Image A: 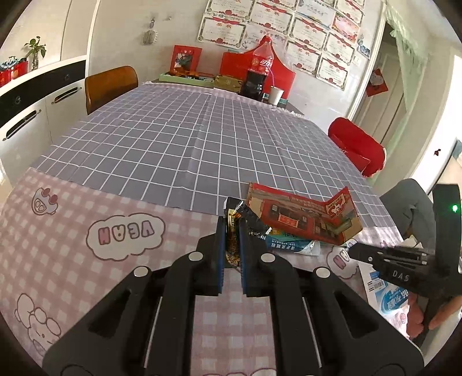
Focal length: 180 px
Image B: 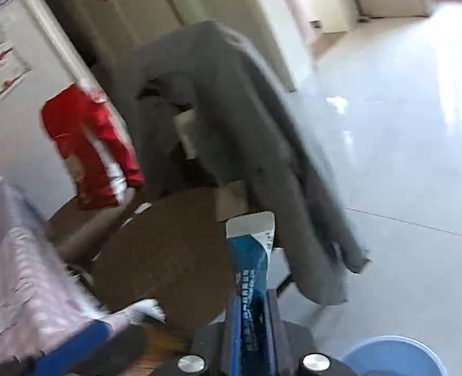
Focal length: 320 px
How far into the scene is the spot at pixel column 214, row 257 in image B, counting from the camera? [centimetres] 62 cm
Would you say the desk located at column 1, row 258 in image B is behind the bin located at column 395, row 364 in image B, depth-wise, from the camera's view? No
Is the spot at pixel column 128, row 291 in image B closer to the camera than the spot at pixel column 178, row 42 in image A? Yes
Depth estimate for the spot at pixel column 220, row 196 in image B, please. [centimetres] 74 cm
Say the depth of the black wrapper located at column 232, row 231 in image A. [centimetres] 11 cm
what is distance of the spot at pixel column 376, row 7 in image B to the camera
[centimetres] 251 cm
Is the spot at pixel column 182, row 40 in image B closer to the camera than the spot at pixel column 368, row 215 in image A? No
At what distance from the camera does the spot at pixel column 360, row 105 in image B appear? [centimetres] 157 cm
